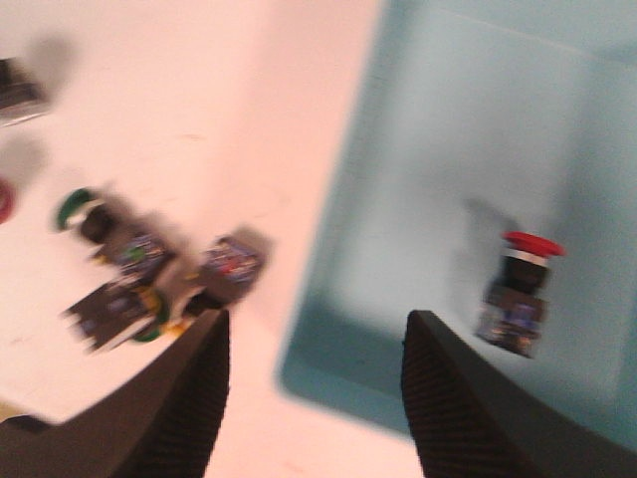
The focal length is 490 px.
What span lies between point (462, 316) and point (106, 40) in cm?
33.9

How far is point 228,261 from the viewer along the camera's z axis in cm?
33.3

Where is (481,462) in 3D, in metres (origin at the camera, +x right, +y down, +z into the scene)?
(0.022, 0.032, 0.067)

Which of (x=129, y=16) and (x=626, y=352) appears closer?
(x=626, y=352)

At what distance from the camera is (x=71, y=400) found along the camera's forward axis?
34.3 centimetres

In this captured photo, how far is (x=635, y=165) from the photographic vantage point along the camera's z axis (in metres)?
0.37

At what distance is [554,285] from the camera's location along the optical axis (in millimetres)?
355

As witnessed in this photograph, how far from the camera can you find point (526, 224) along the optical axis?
361mm

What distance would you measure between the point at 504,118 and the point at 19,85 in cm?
35.6

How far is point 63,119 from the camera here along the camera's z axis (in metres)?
0.37

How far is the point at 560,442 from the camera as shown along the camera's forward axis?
6.5cm

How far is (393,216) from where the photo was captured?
0.36m

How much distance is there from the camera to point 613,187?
36.4 cm

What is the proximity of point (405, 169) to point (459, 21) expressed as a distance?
0.13 metres

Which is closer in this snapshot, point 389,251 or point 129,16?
point 389,251

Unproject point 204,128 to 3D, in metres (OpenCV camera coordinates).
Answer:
(-0.085, -0.075, 0.375)

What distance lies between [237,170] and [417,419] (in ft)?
0.97

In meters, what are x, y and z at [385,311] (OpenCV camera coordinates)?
(0.051, 0.060, 0.352)

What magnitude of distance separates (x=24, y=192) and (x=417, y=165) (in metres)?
0.29

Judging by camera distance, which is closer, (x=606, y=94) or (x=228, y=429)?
(x=228, y=429)

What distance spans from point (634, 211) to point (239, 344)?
303 mm
